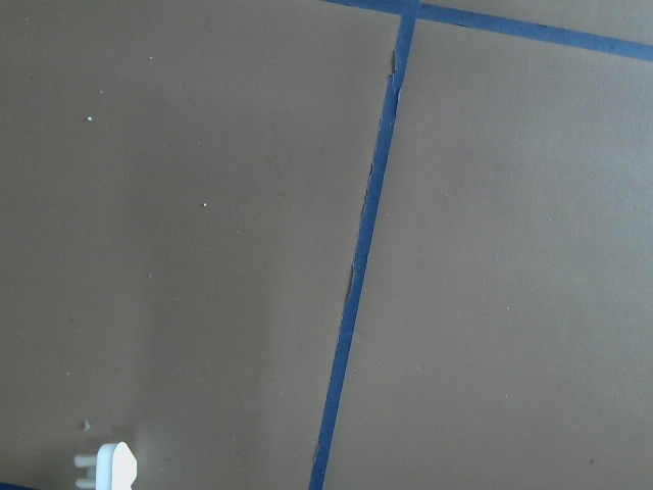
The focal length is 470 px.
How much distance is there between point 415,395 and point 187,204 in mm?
214

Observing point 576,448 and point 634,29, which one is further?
point 576,448

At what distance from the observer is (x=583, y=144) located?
321 mm

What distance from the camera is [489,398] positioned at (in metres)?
0.341

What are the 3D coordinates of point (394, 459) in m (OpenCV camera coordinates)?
(0.049, 0.159, 0.348)

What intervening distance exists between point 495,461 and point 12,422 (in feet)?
1.186

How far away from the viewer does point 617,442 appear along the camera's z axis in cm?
34.1

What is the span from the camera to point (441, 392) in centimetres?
34.2

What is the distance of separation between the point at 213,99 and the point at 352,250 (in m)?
0.142

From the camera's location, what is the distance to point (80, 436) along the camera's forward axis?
1.159 feet

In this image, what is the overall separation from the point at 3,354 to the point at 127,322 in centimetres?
9.8

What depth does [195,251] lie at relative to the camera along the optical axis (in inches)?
13.25

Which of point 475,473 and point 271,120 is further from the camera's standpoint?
point 475,473

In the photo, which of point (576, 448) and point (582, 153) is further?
point (576, 448)

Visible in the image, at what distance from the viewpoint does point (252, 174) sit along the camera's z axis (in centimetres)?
33.0

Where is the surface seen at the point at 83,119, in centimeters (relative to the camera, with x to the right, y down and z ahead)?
(-17.1, -8.6, 32.9)

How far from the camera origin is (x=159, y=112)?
0.327 meters

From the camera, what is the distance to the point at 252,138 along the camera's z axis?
0.327 metres

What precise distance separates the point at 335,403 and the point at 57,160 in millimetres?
263

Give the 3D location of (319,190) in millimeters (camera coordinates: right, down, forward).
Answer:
(-6, -37, 330)

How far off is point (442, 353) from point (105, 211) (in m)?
0.261
